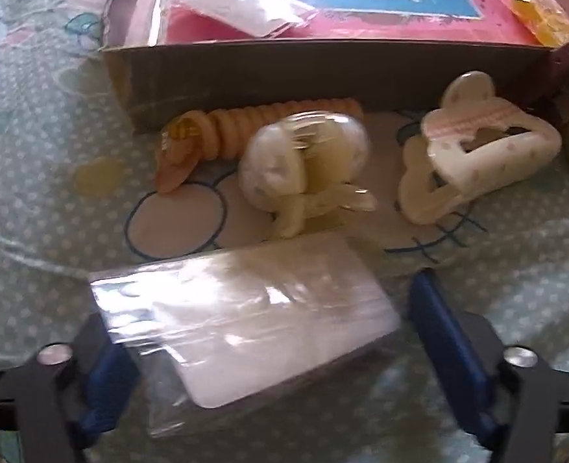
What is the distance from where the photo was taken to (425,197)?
0.425 feet

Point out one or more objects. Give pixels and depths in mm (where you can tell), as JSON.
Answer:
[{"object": "shallow box", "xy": [287, 75], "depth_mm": 130}, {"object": "orange spiral tie", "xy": [222, 133]}, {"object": "yellow packet", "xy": [543, 13], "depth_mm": 186}, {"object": "clear plastic bag", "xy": [248, 321]}]

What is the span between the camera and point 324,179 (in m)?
0.106

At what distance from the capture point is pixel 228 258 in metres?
0.110

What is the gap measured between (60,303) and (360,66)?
132 mm

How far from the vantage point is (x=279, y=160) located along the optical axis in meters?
0.103

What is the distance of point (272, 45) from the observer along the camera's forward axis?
119 millimetres

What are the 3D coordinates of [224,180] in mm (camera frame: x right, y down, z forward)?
(-21, -18, 140)

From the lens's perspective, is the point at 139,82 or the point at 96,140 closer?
the point at 139,82

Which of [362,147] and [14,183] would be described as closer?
[362,147]

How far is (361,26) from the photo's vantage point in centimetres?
18.5

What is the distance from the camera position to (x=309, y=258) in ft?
0.379

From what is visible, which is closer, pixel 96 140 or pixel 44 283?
pixel 44 283

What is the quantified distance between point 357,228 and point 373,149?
3.7cm

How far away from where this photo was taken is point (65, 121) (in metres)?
0.151

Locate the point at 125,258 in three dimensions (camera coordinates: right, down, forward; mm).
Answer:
(-52, 10, 125)

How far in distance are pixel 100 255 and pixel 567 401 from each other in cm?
13.8

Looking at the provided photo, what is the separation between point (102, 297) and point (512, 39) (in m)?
0.246
